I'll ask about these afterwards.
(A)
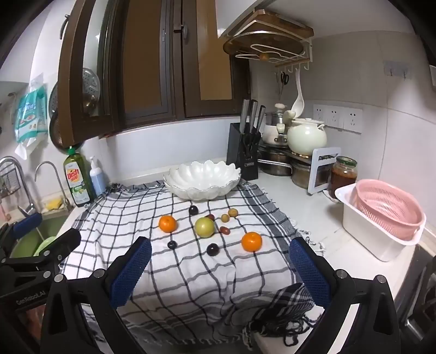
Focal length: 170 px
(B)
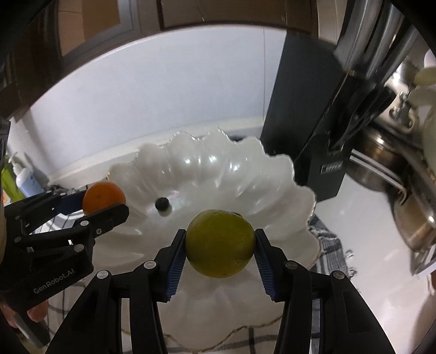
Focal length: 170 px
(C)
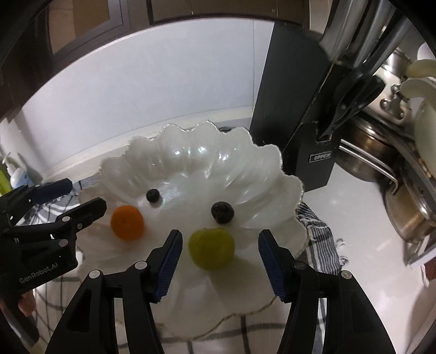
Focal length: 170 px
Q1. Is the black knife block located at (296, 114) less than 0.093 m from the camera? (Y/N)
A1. N.

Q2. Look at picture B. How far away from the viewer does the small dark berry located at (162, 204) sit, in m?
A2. 0.232

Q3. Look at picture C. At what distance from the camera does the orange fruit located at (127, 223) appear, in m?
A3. 0.179

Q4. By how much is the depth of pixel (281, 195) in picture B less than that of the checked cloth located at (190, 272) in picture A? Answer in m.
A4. 0.097

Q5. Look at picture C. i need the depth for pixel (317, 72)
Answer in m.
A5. 0.101

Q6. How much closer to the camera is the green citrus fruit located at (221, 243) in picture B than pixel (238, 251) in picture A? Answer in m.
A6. 0.250

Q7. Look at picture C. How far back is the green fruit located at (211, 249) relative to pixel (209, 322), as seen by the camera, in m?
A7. 0.051

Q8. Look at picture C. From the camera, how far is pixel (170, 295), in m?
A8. 0.143

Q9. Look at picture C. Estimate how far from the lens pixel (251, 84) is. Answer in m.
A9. 0.277

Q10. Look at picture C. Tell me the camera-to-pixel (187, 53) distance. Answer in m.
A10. 0.206

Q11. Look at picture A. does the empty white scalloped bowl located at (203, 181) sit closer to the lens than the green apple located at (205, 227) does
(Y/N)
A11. N.

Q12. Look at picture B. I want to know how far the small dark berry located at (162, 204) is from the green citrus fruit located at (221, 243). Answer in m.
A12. 0.162

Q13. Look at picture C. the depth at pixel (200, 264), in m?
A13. 0.154

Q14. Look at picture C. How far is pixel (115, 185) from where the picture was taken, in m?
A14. 0.225

